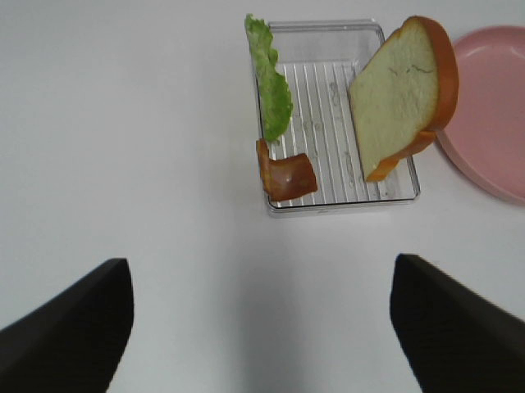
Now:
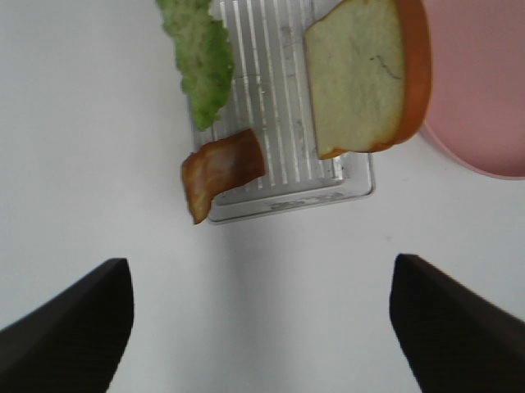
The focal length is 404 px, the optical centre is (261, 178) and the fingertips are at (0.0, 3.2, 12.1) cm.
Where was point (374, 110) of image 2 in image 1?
[414, 107]
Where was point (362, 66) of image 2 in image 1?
[401, 80]
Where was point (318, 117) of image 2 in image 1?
[363, 144]
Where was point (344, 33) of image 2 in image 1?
[383, 67]
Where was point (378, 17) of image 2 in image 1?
[410, 40]
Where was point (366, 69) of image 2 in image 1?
[403, 81]
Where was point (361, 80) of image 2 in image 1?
[400, 91]
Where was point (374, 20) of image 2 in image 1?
[407, 43]
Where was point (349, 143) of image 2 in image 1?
[394, 147]
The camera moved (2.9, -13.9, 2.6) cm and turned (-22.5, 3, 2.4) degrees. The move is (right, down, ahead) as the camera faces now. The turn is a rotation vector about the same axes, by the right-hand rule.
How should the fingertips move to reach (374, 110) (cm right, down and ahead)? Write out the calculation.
Match in image 1: (414, 107)
Lens distortion: small
Without the rotation = (414, 107) rotated by (22.5, -3, -2.4) degrees = (406, -83)
Shift in y = -83 - 110 = -193 px
Pixels from centre = -83 - 178 = -261 px
Depth = (focal length × move down - pixels from centre × move ahead) / shift = (404 × (-13.9) - (-261) × 2.6) / (-193) = (-5615.6 - (-678.6)) / (-193) = -4937 / (-193) = 25.6 cm
Right of the camera = (x - centre x) × depth / focal length = (374 - 261) × 25.6 / 404 = 7.2 cm
Down from the camera = (y - centre y) × depth / focal length = (110 - 178) × 25.6 / 404 = -4.3 cm
From the fingertips = (right, down, depth) - fingertips = (7.2, -4.3, 25.6) - (0.0, 3.2, 12.1) = (7.2, -7.5, 13.5) cm
Between the fingers? no
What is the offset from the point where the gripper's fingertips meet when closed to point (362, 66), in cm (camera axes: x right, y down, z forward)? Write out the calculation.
Match in image 1: (401, 80)
Lens distortion: small
Without the rotation = (401, 80) rotated by (22.5, -3, -2.4) degrees = (395, -120)
Shift in y = -120 - 66 = -186 px
Pixels from centre = -120 - 178 = -298 px
Depth = (focal length × move down - pixels from centre × move ahead) / shift = (404 × (-13.9) - (-298) × 2.6) / (-186) = (-5615.6 - (-774.8)) / (-186) = -4840.8 / (-186) = 26.0 cm
Right of the camera = (x - centre x) × depth / focal length = (362 - 261) × 26.0 / 404 = 6.5 cm
Down from the camera = (y - centre y) × depth / focal length = (66 - 178) × 26.0 / 404 = -7.2 cm
From the fingertips = (right, down, depth) - fingertips = (6.5, -7.2, 26.0) - (0.0, 3.2, 12.1) = (6.5, -10.4, 13.9) cm
Between the fingers? no
